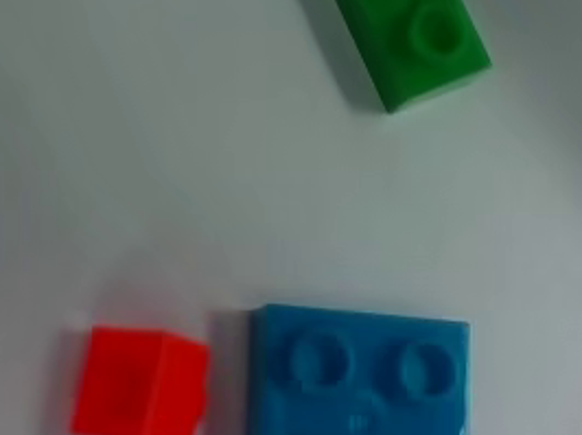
How far away does the spot at (x=296, y=219) sit from the point where this was shot? In centimetres, please. Number only. Answer: 20.4
How far away does the spot at (x=379, y=243) sit from the point where this was shot? In centimetres, please. Number only. Answer: 20.7
How far away does the spot at (x=513, y=291) sit from the point where this was shot? In centimetres, please. Number only. Answer: 21.2
